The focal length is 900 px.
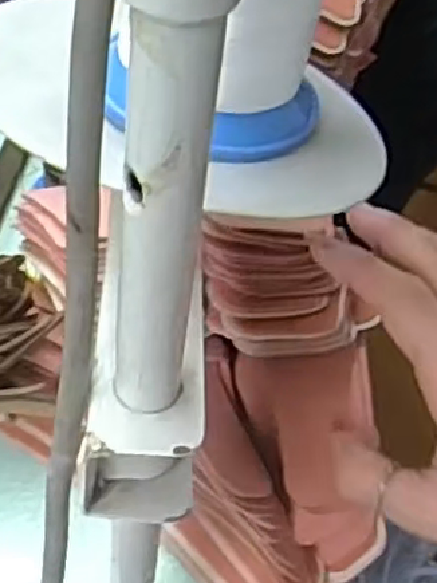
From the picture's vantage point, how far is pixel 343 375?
40.5 cm

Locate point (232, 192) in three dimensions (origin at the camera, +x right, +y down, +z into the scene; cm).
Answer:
(0.3, -2.6, 23.9)

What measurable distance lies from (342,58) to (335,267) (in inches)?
10.69

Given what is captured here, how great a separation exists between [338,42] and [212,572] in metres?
0.332

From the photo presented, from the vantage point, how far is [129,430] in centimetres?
20.8

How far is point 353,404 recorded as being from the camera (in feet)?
1.306

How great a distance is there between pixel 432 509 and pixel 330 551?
0.085m

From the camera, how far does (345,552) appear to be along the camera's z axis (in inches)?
15.92

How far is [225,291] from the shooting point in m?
0.394

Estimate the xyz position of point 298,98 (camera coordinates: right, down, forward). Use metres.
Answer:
(0.023, -0.058, 0.277)

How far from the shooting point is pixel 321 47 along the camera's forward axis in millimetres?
561

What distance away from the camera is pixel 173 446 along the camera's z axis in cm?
20.6

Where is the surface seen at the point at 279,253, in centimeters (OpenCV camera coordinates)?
(2.6, -1.6, 39.0)

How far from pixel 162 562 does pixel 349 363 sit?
4.88 inches

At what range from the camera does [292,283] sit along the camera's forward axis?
392 millimetres

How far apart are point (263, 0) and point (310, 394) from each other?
7.53 inches

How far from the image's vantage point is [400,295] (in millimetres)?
324
